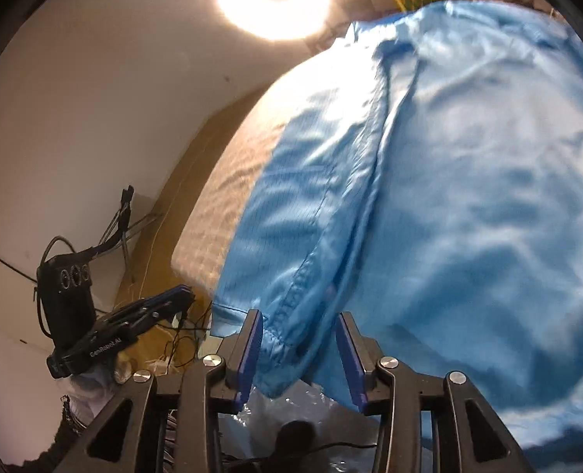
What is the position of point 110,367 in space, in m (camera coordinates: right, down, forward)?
(-0.143, 0.100, 0.127)

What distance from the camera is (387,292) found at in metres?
0.160

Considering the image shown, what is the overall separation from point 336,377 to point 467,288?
11.6 centimetres

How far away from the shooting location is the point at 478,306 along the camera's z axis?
11.5cm

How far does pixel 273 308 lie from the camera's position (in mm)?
181

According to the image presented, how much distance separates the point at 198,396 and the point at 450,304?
150mm

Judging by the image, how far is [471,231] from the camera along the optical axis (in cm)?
13.3

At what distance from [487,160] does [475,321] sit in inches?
4.76

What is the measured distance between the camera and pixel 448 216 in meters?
0.147

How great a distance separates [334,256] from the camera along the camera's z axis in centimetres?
17.8

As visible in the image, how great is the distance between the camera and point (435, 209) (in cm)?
15.4

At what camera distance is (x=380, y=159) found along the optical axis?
0.195 metres

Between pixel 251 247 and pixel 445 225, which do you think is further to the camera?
pixel 251 247

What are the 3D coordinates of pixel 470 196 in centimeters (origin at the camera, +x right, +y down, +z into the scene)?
(13.1, -3.1, 14.0)

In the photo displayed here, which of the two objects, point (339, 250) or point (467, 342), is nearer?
point (467, 342)

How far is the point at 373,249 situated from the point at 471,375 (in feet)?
0.396

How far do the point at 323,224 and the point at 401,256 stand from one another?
67 mm

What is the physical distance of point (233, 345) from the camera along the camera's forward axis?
88 mm

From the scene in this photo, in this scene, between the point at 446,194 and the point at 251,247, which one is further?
the point at 251,247

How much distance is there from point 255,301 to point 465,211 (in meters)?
0.183

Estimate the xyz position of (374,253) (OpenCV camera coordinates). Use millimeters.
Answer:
(63, 13, 177)
